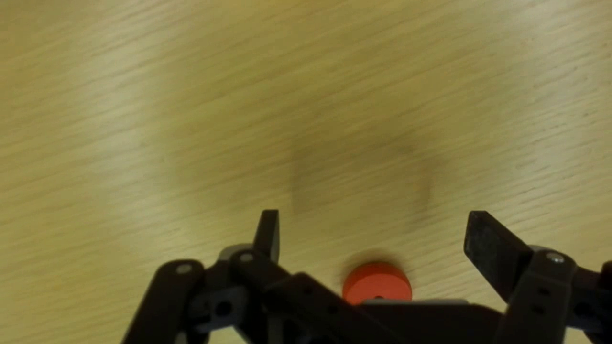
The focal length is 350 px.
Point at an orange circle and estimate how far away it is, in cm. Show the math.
Location: (377, 281)
Endpoints: (344, 284), (408, 280)
Apparent span = √((408 − 344)² + (284 − 280)²) = 64 px
Actual span ≈ 3.4 cm
Distance = focal length × actual span ÷ apparent span = 350 × 3.4 ÷ 64 = 18.6 cm
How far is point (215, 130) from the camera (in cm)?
16.3
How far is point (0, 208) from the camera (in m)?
0.176
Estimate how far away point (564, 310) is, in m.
0.085
